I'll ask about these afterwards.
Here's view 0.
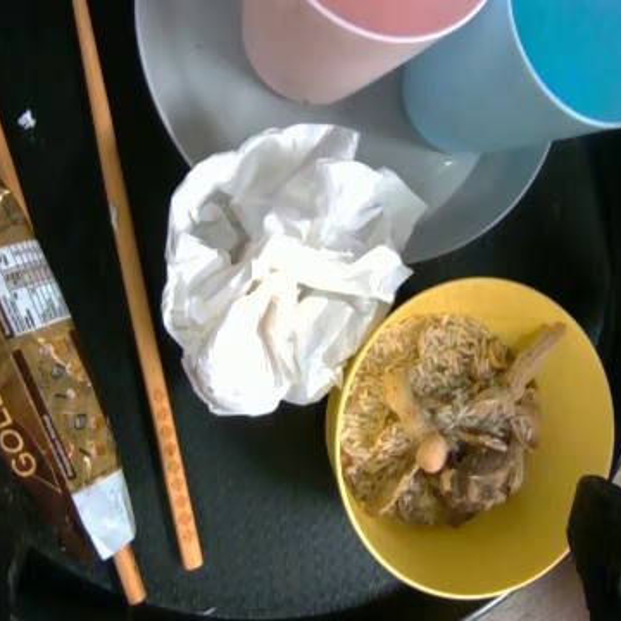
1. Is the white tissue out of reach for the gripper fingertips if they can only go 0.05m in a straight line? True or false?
True
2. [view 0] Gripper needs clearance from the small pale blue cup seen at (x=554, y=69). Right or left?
Left
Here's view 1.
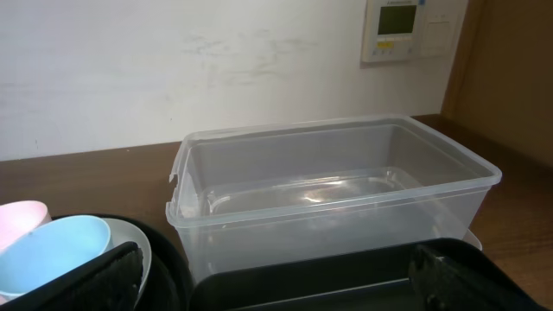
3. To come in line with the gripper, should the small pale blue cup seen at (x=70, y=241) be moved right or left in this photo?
Right
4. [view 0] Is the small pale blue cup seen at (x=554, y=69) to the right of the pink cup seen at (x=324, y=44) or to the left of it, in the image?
Right
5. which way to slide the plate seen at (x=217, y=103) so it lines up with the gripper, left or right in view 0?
Right
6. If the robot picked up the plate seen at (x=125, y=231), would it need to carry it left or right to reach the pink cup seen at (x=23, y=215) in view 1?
Left
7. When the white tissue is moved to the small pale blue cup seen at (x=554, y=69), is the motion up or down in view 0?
Up
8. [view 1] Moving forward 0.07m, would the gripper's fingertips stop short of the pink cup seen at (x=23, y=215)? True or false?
True
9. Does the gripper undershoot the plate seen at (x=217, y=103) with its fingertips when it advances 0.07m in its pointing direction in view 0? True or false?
True
